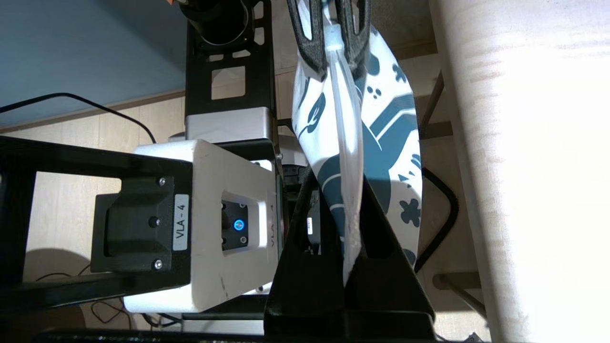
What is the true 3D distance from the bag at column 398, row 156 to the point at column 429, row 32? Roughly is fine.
1127 mm
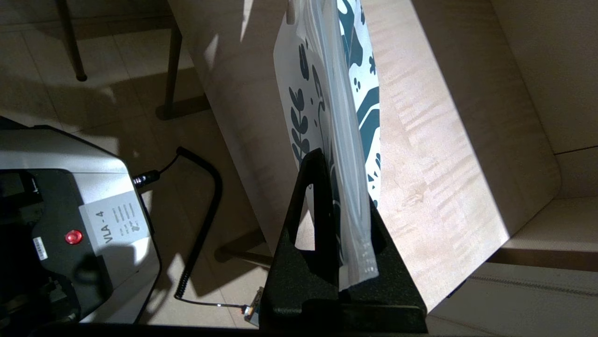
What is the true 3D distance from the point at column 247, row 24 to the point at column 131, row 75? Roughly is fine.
874 mm
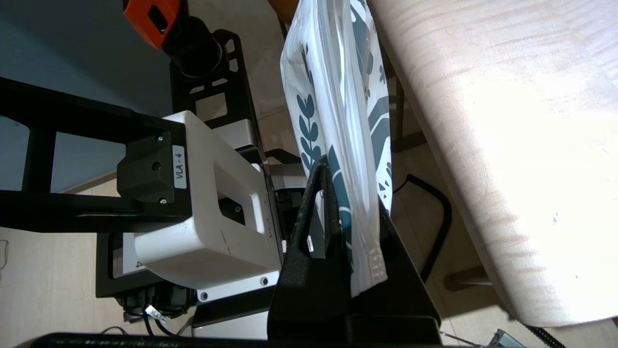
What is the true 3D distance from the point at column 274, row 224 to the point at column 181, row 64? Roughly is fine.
347 mm
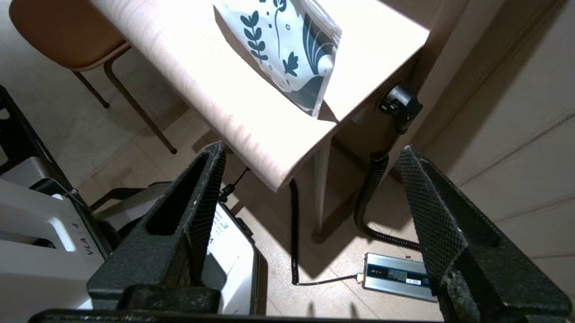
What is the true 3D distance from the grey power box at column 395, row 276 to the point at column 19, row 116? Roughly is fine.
1022 mm
